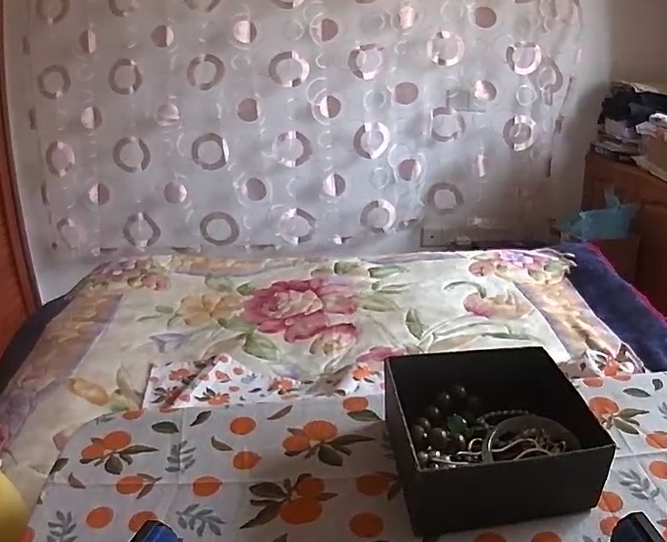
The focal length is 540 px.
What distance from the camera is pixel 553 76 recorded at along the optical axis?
2.067 m

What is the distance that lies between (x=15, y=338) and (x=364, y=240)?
1500 millimetres

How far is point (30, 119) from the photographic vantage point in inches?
76.45

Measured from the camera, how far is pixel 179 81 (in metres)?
1.982

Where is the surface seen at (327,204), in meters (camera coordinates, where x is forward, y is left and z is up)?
(2.226, 0.028, 0.277)

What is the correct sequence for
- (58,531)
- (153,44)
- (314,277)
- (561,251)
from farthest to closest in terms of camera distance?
(153,44) → (561,251) → (314,277) → (58,531)

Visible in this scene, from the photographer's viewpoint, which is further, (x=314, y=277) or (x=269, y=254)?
(x=269, y=254)

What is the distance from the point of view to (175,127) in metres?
2.047

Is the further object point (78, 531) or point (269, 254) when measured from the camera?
point (269, 254)

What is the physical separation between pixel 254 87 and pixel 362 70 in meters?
0.424

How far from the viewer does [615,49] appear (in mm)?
2043

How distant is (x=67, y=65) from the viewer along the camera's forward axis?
1.892m

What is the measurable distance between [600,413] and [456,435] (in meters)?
0.157

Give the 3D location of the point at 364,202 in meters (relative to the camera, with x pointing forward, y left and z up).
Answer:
(2.237, -0.123, 0.286)

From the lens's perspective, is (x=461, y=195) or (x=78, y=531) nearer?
(x=78, y=531)

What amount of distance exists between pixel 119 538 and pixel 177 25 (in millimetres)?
2027

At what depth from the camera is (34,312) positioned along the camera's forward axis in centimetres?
124.9

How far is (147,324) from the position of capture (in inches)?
45.59

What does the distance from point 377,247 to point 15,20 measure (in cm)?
189.6

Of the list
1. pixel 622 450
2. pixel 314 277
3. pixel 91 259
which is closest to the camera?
pixel 622 450

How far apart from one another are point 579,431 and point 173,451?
11.86 inches

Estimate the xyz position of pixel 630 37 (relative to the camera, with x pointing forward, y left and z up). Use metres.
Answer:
(2.023, -1.291, 1.137)

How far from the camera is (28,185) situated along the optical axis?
2033mm
